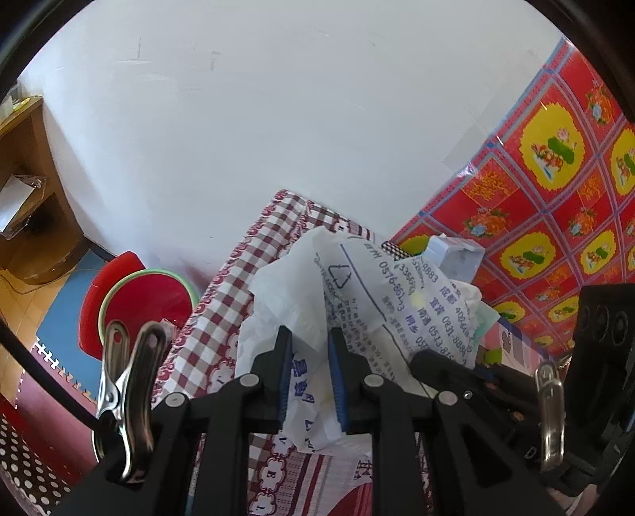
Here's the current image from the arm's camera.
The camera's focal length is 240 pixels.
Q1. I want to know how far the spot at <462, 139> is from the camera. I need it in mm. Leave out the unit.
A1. 215

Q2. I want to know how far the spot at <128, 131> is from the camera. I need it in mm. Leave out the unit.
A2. 306

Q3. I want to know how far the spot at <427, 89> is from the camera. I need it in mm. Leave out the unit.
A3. 186

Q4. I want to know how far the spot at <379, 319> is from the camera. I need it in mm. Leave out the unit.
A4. 127

